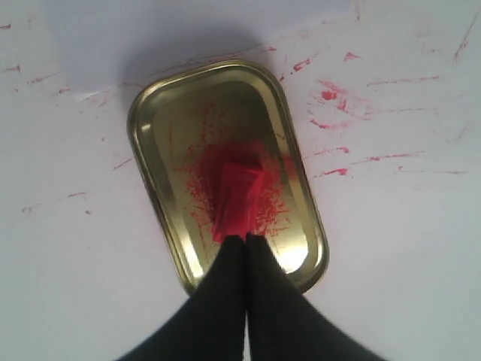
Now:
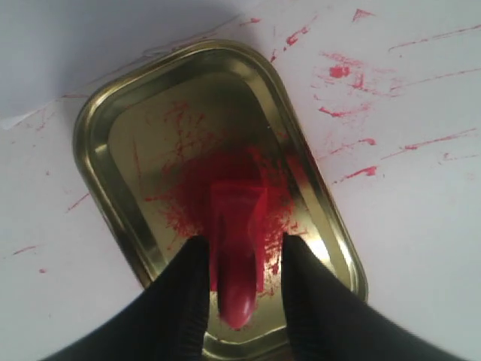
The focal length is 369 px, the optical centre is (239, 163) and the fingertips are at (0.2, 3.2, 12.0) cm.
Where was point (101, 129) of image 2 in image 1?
[148, 113]
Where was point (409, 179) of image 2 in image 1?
[371, 182]
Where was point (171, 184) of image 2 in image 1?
[193, 160]
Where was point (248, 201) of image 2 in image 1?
[248, 181]
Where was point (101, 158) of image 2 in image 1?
[145, 134]
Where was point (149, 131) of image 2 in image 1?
[183, 119]
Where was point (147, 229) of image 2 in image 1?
[171, 191]
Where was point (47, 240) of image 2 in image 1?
[95, 189]
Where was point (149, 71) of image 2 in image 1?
[189, 75]
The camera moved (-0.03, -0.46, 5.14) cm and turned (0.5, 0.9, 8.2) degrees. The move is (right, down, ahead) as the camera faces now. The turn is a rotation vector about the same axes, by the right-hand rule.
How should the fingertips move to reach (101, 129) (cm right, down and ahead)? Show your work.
Same point in image 1: (148, 113)
Lens distortion: small
With the camera's turn undone = (148, 113) rotated by (-0.5, -0.9, -8.2) degrees = (136, 130)
Disparity in x = 136 - 101 = 35 px
Pixels from centre = 136 - 239 = -103 px
Depth = (focal length · move right - pixels from centre · move ahead) / disparity = (369 · (-0.03) - (-103) · 5.14) / 35 = (-11.07 - (-529.42)) / 35 = 518.35 / 35 = 14.8 cm
Right of the camera = (x - centre x) · depth / focal length = (101 - 239) · 14.8 / 369 = -5.5 cm
Down from the camera = (y - centre y) · depth / focal length = (129 - 163) · 14.8 / 369 = -1.4 cm
Offset = (right, down, depth) - fingertips = (-5.5, -1.4, 14.8) - (0.2, 3.2, 12.0) = (-5.7, -4.6, 2.8) cm
Between the fingers? no
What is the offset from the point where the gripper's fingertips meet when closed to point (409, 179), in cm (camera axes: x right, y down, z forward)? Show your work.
Same point in image 1: (371, 182)
Lens distortion: small
With the camera's turn undone = (371, 182) rotated by (-0.5, -0.9, -8.2) degrees = (366, 167)
Disparity in x = 366 - 409 = -43 px
Pixels from centre = 366 - 239 = 127 px
Depth = (focal length · move right - pixels from centre · move ahead) / disparity = (369 · (-0.03) - 127 · 5.14) / (-43) = (-11.07 - 652.78) / (-43) = -663.85 / (-43) = 15.4 cm
Right of the camera = (x - centre x) · depth / focal length = (409 - 239) · 15.4 / 369 = 7.1 cm
Down from the camera = (y - centre y) · depth / focal length = (179 - 163) · 15.4 / 369 = 0.7 cm
Offset = (right, down, depth) - fingertips = (7.1, 0.7, 15.4) - (0.2, 3.2, 12.0) = (6.9, -2.5, 3.4) cm
Between the fingers? no
